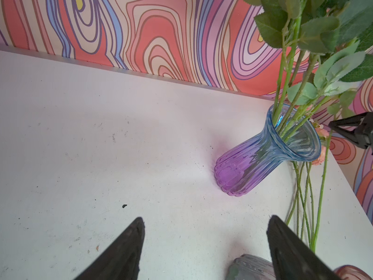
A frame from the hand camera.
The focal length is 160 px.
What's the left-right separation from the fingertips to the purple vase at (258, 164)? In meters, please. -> 0.104 meters to the right
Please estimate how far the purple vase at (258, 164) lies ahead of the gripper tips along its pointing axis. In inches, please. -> approx. 7.1 inches
